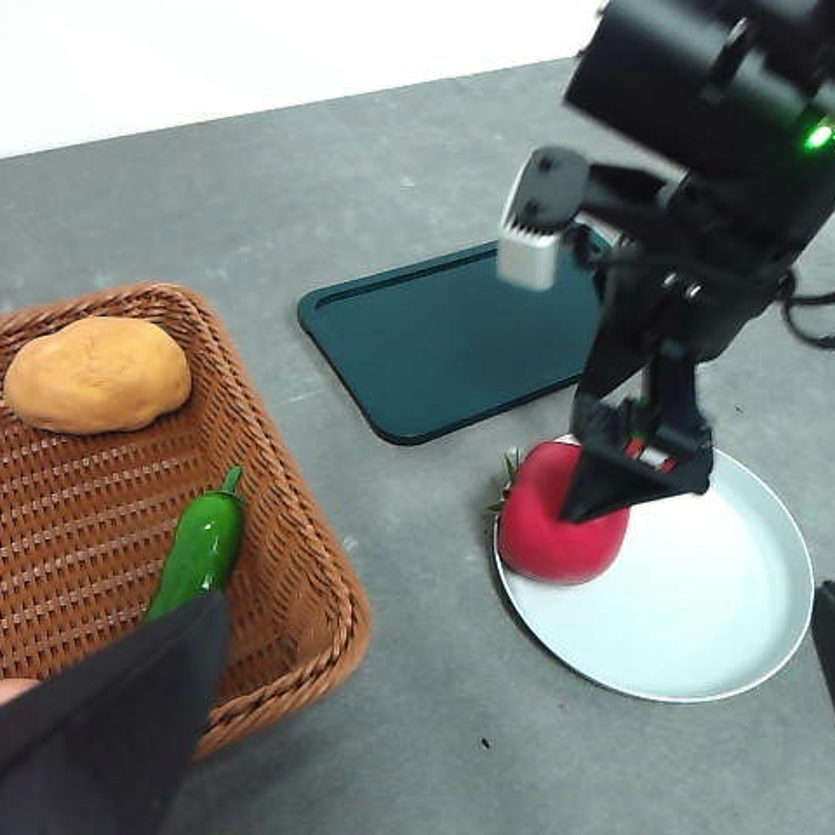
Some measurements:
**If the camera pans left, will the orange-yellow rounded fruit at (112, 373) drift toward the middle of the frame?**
Yes.

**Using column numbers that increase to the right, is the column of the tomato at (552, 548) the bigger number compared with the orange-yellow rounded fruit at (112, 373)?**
Yes.

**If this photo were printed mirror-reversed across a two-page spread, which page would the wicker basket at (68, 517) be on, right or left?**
Right.

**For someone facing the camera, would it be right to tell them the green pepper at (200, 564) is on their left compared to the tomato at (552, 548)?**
No.

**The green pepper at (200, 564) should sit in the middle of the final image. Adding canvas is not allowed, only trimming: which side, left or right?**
Right.

